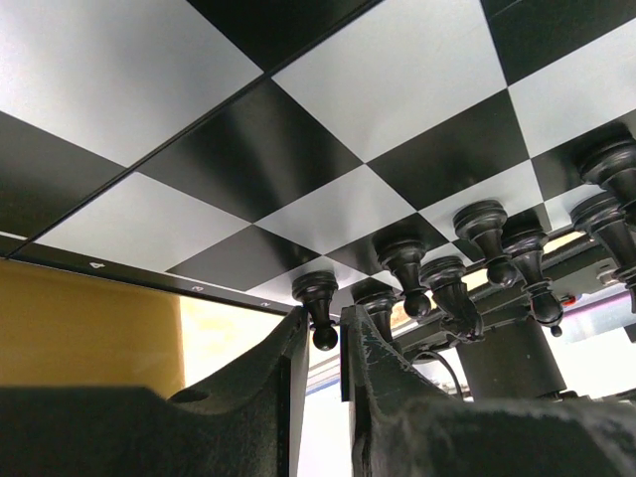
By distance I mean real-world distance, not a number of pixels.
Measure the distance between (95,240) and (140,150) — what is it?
0.033 metres

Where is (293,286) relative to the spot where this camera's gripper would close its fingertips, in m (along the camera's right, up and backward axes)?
(-0.013, 0.010, 0.002)

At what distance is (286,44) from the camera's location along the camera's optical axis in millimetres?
61

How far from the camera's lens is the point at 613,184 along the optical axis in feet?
0.335

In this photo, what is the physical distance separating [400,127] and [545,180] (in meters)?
0.058

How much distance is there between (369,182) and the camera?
0.098m

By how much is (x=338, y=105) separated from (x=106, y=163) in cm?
4.1

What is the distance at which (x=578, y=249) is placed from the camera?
0.238 metres

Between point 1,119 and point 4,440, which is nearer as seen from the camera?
point 4,440

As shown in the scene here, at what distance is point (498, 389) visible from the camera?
266 mm

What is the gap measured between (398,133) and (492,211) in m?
0.050

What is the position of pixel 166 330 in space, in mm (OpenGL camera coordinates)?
(-47, -29, -137)

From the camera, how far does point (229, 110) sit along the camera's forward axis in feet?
0.230

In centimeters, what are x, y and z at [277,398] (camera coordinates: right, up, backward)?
(-0.7, -2.9, -7.8)

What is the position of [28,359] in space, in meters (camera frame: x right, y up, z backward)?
(-0.066, -0.028, -0.102)

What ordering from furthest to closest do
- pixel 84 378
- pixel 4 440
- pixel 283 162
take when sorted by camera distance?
pixel 84 378
pixel 283 162
pixel 4 440

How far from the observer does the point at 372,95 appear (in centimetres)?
7.3

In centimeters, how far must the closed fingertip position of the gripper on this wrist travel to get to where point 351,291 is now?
1.9

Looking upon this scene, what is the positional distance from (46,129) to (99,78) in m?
0.014

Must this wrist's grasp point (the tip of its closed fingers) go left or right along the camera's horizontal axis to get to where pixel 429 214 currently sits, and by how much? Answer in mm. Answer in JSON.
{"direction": "right", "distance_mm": 27}

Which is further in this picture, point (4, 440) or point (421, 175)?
point (421, 175)

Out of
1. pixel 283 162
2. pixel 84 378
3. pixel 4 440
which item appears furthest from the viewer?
pixel 84 378

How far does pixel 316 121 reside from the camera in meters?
0.076

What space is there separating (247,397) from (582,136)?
9.5 centimetres

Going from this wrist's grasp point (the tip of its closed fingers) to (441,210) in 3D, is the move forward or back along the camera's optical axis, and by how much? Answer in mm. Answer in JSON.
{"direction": "back", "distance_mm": 30}

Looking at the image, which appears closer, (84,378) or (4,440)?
(4,440)

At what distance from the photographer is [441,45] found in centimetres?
6.6
